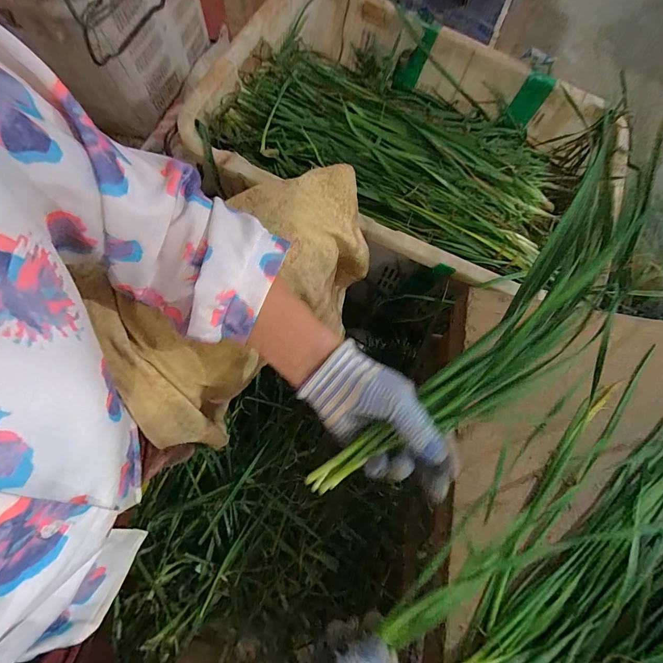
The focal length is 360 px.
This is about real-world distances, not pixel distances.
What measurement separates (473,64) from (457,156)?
234 mm

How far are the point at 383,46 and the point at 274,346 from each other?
692 millimetres

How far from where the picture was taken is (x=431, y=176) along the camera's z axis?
1.878 ft

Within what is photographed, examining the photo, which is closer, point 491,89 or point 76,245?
point 76,245

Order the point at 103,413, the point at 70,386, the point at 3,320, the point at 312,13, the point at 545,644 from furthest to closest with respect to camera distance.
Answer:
the point at 312,13, the point at 545,644, the point at 103,413, the point at 70,386, the point at 3,320

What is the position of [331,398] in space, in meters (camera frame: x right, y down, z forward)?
(0.002, 0.058, 0.312)

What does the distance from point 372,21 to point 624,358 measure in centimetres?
73.1

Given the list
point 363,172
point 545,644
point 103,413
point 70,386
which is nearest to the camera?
point 70,386

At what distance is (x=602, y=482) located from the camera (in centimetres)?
36.9

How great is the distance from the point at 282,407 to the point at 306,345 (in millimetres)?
355

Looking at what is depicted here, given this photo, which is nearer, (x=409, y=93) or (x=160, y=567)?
(x=160, y=567)

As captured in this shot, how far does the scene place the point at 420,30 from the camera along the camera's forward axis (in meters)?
0.646

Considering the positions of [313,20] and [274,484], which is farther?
[313,20]

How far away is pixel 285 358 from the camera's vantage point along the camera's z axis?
32.2cm

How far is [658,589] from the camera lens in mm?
327

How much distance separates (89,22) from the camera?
2.396ft

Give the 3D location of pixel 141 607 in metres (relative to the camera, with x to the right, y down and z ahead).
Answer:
(-0.300, 0.440, 0.599)

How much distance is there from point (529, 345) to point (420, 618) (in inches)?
8.76

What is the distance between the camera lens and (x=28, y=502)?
19.3cm

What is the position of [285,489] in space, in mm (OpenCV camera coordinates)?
(-70, 252, 579)

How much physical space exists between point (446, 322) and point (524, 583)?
44.7 cm

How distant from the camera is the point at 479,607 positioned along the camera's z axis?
13.00 inches

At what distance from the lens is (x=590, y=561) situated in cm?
33.8
